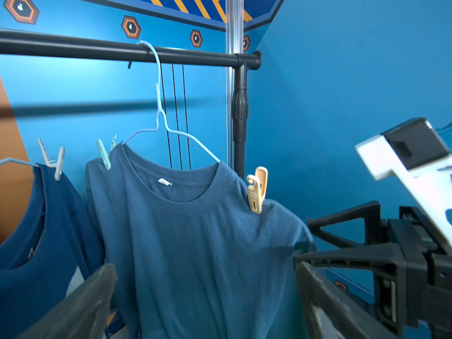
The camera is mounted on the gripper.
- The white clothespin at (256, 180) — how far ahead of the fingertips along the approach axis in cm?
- 11.1 cm
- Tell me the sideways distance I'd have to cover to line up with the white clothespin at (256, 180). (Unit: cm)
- Right by 5.3 cm
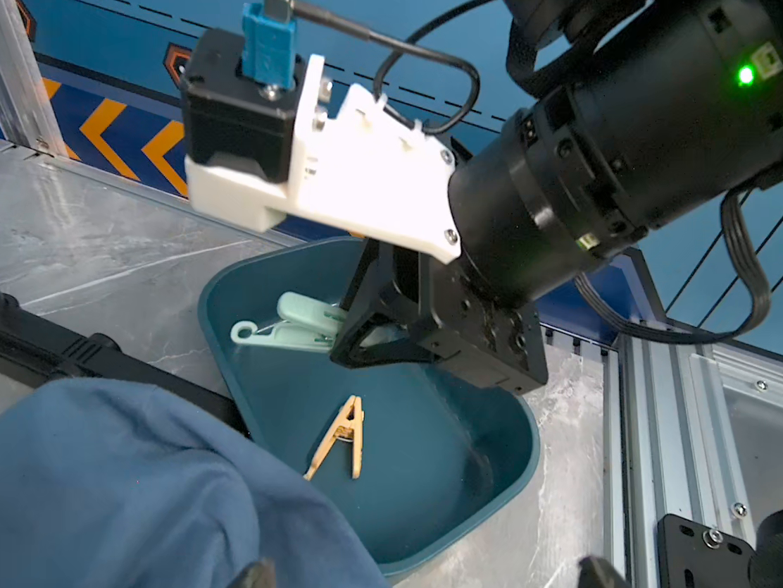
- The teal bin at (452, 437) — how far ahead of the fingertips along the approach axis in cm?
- 22.7 cm
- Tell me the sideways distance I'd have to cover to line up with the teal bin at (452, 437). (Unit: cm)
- Right by 1.6 cm
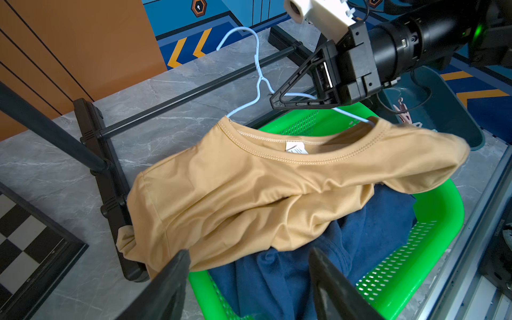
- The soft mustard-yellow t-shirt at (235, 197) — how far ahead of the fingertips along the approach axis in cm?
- 10.8 cm
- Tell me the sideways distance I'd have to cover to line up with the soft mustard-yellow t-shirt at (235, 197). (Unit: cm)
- Left by 1.8 cm
